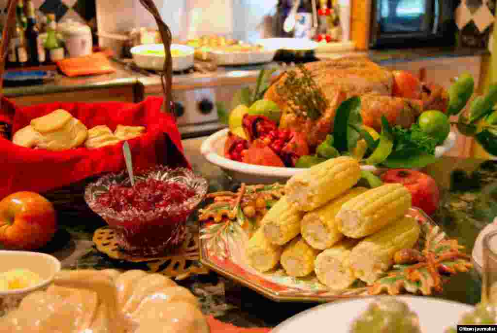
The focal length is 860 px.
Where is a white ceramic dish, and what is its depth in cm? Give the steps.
Location: (270, 172)
Edges: (210, 162), (453, 146)
Size in the image = √((453 − 210)² + (162 − 146)²) = 244 px
True size ≈ 41.6 cm
Depth = focal length × true size / size in the image = 860 × 41.6 / 244 = 146.6 cm
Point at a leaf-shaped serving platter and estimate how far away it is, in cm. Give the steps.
Location: (310, 290)
Edges: (201, 246), (468, 270)
Size in the image = √((468 − 201)² + (270 − 246)²) = 268 px
True size ≈ 36.1 cm
Depth = focal length × true size / size in the image = 860 × 36.1 / 268 = 115.8 cm
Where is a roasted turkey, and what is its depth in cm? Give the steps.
Location: (349, 87)
Edges: (264, 97), (442, 91)
Size in the image = √((442 − 264)² + (97 − 91)²) = 178 px
True size ≈ 34.3 cm
Depth = focal length × true size / size in the image = 860 × 34.3 / 178 = 165.7 cm
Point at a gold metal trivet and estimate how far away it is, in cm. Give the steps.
Location: (160, 263)
Edges: (93, 241), (208, 269)
Size in the image = √((208 − 93)² + (269 − 241)²) = 118 px
True size ≈ 17.5 cm
Depth = focal length × true size / size in the image = 860 × 17.5 / 118 = 127.5 cm
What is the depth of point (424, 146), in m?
1.440
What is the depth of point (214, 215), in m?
1.270
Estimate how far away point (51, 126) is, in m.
1.376
